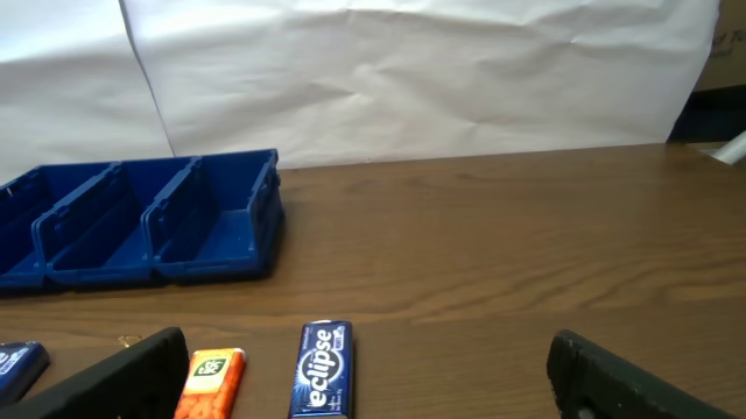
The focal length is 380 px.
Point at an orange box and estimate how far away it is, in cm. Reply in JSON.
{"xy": [216, 366], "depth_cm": 27.6}
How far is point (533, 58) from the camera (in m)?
0.541
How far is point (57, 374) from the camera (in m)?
0.298
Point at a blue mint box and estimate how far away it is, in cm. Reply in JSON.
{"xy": [322, 388], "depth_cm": 24.8}
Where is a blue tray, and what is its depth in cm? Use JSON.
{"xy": [110, 220], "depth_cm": 42.7}
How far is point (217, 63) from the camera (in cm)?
51.9
